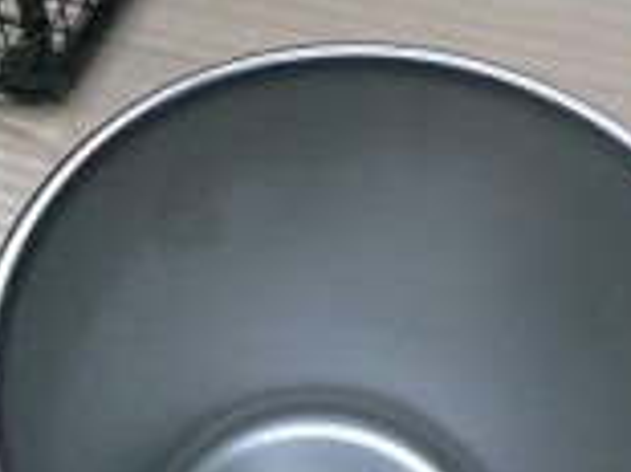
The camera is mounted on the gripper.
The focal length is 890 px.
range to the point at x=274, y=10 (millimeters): 273
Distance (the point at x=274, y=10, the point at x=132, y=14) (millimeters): 43
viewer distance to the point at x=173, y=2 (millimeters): 272
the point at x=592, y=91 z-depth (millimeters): 262
